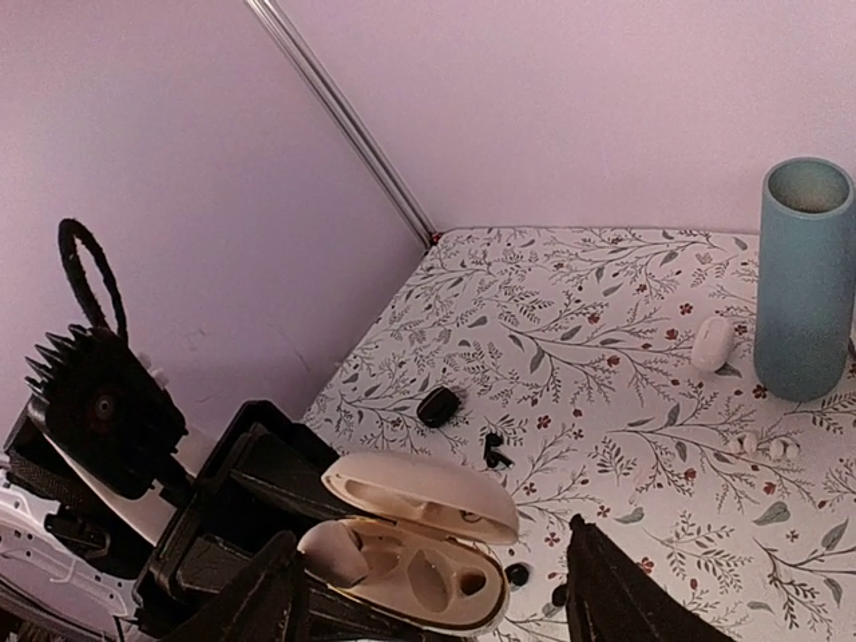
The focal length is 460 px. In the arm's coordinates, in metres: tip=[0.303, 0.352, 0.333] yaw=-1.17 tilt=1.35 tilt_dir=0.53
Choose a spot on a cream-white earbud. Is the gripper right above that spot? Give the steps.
Cream-white earbud: at (331, 547)
Spot straight below the gripper: (461, 566)
Error right in the picture ≈ -0.026 m
Error up in the picture ≈ 0.003 m
Picture right, in the arm's axes = (cos(yaw), sin(yaw)) = (cos(-1.17), sin(-1.17)) = (0.390, -0.921)
Picture up, in the arm's axes = (-sin(yaw), cos(yaw)) = (0.921, 0.390)
Move = error right × picture right + error up × picture up = -0.026 × (0.390, -0.921) + 0.003 × (0.921, 0.390) = (-0.007, 0.025) m
Target = tip + move = (0.303, 0.352) + (-0.007, 0.025) = (0.296, 0.377) m
Length of the move = √((-0.007)² + 0.025²) = 0.026 m
Lined up (within 0.02 m)? 0.026 ≥ 0.02, so no
